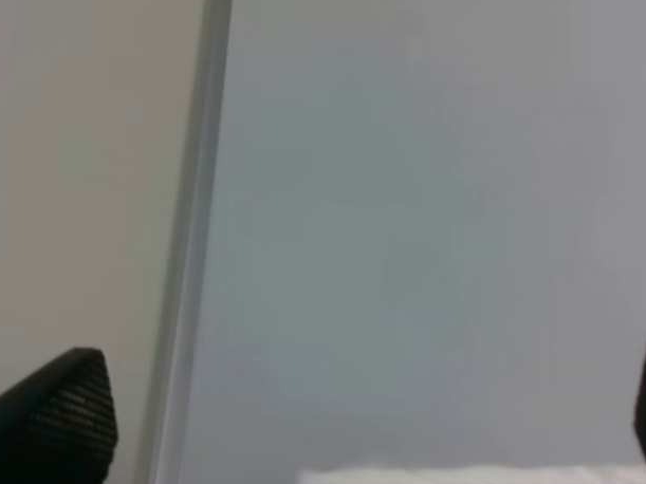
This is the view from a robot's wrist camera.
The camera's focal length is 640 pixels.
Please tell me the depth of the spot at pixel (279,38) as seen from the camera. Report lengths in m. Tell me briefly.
About 0.49 m.

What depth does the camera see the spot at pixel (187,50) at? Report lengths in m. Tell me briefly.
0.50 m from the camera.

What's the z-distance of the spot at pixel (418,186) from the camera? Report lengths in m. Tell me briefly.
Maybe 0.42 m.

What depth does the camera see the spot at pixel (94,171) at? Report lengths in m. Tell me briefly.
Looks like 0.43 m.

